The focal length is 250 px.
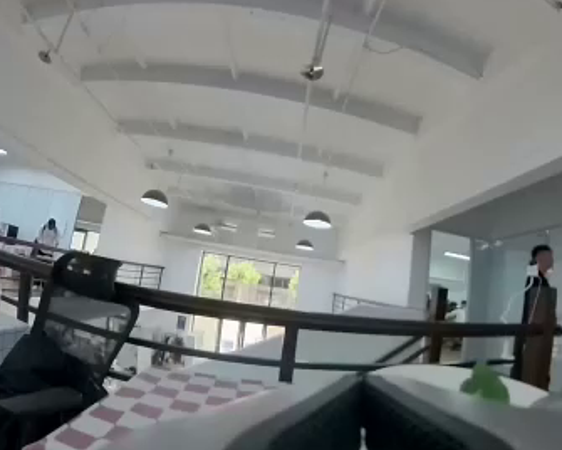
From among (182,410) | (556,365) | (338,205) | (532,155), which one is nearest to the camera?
(182,410)

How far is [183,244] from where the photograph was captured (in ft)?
21.396

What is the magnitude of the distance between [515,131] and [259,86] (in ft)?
10.494

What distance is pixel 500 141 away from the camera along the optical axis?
1.665 metres

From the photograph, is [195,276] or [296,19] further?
[195,276]

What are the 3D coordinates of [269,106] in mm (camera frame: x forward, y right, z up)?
(3934, -240, 1856)

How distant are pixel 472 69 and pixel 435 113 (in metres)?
0.996

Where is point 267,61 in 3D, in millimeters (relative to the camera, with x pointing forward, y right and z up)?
(3135, -264, 2133)

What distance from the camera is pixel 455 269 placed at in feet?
13.395

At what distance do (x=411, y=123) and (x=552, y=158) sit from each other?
2.516 meters

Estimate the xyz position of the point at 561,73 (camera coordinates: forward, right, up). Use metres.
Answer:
(0.993, 1.917, 1.235)

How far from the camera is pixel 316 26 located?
2.217 metres

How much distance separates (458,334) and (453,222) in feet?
9.468

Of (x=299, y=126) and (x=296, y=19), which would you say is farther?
(x=299, y=126)

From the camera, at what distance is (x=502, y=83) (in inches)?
65.69

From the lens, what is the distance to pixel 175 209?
262.80 inches

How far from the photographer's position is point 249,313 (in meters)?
1.049

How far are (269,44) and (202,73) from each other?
46.25 inches

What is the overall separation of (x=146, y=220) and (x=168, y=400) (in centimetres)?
644.7

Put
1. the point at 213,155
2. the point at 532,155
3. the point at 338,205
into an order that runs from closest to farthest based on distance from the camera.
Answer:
the point at 532,155
the point at 213,155
the point at 338,205

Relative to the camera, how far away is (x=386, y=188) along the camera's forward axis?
14.941 feet

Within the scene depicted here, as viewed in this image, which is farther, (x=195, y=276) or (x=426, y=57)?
(x=195, y=276)

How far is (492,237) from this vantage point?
3595 mm
